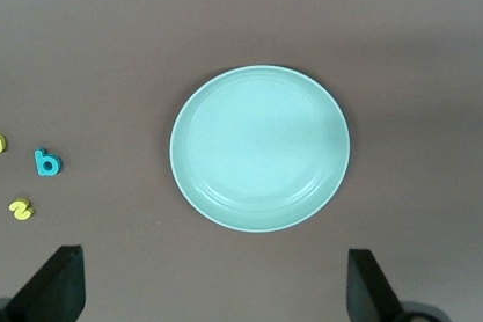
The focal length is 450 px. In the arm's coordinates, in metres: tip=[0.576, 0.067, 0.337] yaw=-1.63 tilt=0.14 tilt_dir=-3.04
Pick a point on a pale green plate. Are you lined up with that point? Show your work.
Pale green plate: at (260, 148)
Spot straight below the gripper: (229, 76)
Error right in the picture ≈ 0.033 m
Error up in the picture ≈ -0.090 m
Picture right, in the arm's axes = (cos(yaw), sin(yaw)) = (cos(-1.63), sin(-1.63)) = (-0.059, -0.998)
Picture up, in the arm's axes = (-sin(yaw), cos(yaw)) = (0.998, -0.059)
Move = error right · picture right + error up · picture up = 0.033 · (-0.059, -0.998) + (-0.090) · (0.998, -0.059) = (-0.092, -0.028) m
Target = tip + move = (0.576, 0.067) + (-0.092, -0.028) = (0.484, 0.039) m
Length of the move = √((-0.092)² + (-0.028)²) = 0.096 m
Lined up (within 0.02 m)? 0.096 ≥ 0.02, so no
